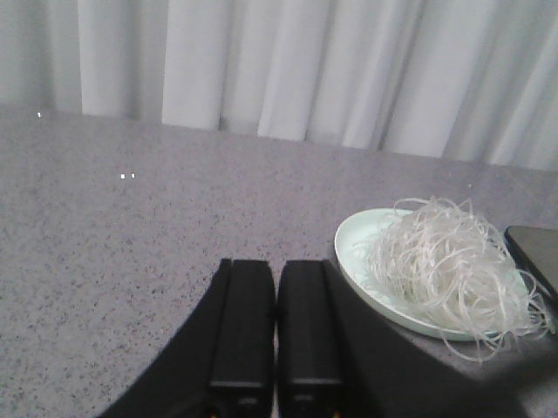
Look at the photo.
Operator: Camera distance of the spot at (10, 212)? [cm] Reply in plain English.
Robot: In this image, the depth of the spot at (10, 212) is roughly 43.0 centimetres.
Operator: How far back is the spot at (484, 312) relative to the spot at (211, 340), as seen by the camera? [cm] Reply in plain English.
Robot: Compared with the spot at (211, 340), the spot at (484, 312) is farther from the lens by 25.1 centimetres.
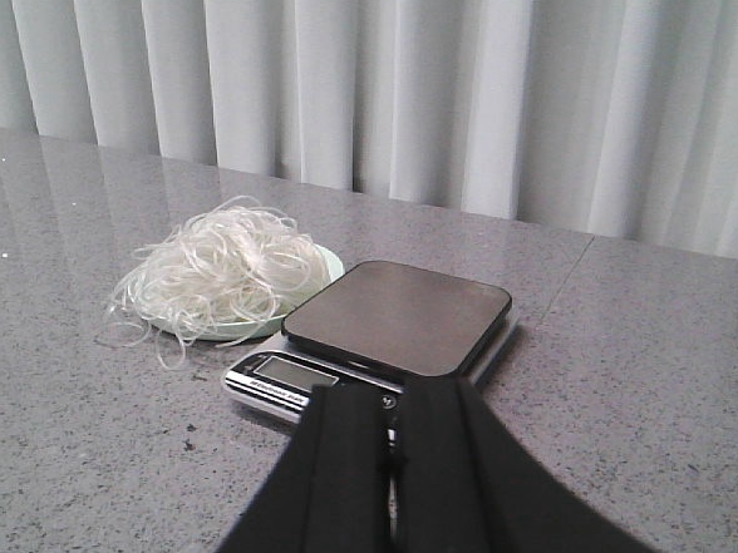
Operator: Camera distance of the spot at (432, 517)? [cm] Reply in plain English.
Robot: In this image, the depth of the spot at (432, 517) is roughly 7.5 centimetres.
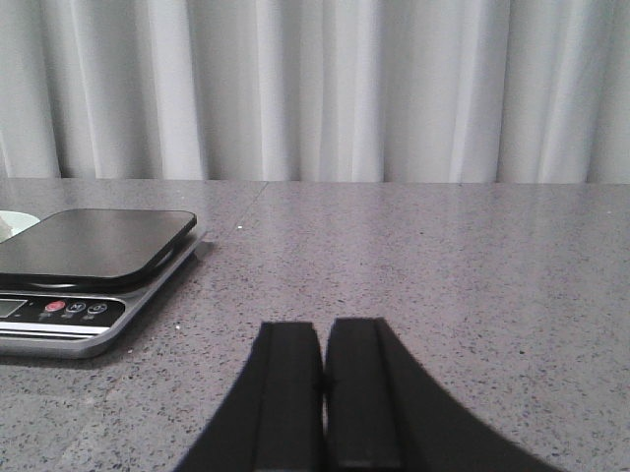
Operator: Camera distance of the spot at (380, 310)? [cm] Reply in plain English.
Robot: In this image, the depth of the spot at (380, 310) is roughly 36.9 centimetres.
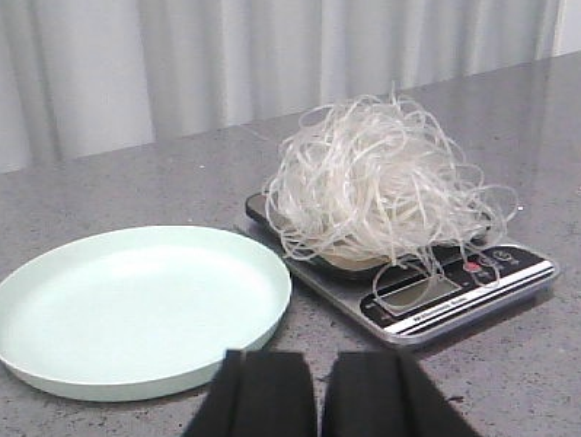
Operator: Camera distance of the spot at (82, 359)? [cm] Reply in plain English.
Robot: In this image, the depth of the spot at (82, 359) is roughly 41.6 centimetres.
